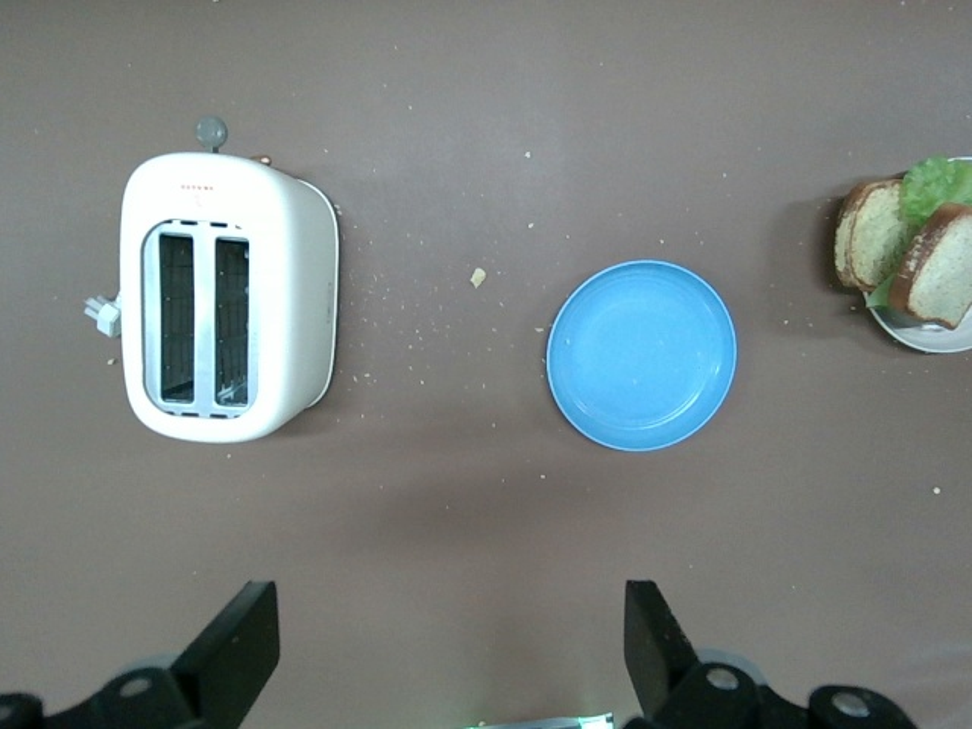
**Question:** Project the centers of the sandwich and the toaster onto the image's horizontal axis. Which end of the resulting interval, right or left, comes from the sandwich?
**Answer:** Right.

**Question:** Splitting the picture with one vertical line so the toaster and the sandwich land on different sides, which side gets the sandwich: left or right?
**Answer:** Right.

